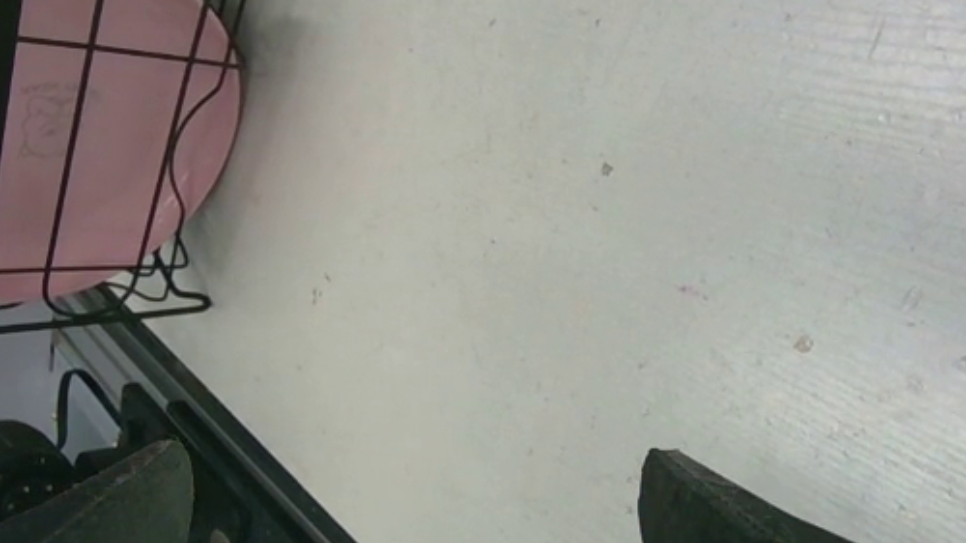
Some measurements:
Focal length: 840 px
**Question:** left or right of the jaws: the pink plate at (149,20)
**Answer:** left

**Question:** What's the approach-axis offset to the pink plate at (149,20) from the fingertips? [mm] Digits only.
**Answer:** 301

